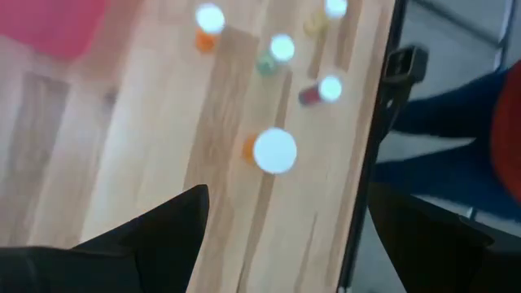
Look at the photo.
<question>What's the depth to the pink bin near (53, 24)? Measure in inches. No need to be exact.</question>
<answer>10 inches</answer>
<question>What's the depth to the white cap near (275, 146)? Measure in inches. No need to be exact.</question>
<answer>10 inches</answer>
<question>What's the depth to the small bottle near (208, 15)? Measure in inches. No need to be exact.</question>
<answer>10 inches</answer>
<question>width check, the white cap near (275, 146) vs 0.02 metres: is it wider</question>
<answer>yes</answer>
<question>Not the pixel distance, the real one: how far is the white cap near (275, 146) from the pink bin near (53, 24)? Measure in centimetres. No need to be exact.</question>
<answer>26 centimetres</answer>
